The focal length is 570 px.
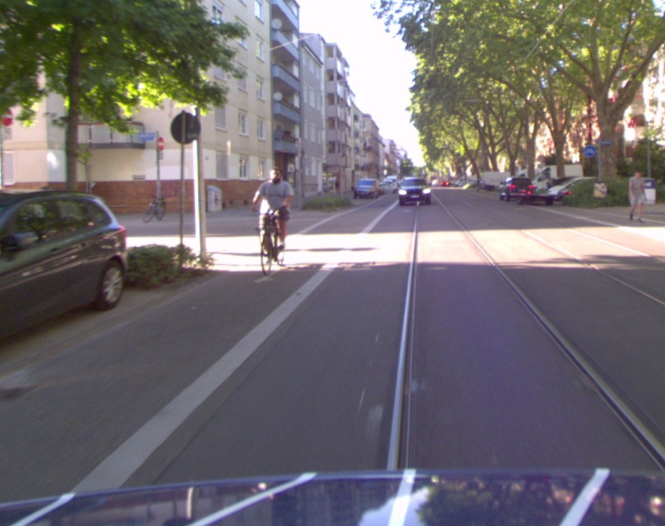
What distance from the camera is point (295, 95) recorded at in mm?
48696

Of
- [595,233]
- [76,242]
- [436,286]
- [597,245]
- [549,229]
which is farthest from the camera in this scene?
[549,229]

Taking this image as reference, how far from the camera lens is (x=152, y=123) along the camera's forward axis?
2938 centimetres

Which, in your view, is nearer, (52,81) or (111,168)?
(52,81)

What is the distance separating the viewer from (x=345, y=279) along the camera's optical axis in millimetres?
10042

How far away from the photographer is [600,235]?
49.3 ft

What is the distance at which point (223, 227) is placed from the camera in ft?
71.0

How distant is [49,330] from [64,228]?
115cm

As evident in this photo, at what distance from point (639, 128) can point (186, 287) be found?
54485 millimetres

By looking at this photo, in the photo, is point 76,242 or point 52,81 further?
point 52,81

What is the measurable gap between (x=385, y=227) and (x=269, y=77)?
2458cm

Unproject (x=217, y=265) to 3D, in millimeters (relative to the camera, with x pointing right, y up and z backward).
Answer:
(-2330, 26, -12723)

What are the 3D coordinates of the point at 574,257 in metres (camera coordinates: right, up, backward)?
(5.00, 0.10, -11.15)

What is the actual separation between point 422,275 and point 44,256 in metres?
5.70

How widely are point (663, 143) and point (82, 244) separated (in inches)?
1998

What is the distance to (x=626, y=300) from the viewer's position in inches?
288

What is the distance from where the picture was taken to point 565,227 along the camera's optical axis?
17.4m

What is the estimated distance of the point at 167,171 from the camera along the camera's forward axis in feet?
97.1

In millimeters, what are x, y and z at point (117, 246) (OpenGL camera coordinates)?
(-2819, 278, -8271)

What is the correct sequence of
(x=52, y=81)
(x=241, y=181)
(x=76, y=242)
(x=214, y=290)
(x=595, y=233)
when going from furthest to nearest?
(x=241, y=181) > (x=595, y=233) > (x=52, y=81) > (x=214, y=290) > (x=76, y=242)

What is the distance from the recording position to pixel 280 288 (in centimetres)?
957

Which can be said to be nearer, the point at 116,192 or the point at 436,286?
the point at 436,286

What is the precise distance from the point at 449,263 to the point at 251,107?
28.2 meters
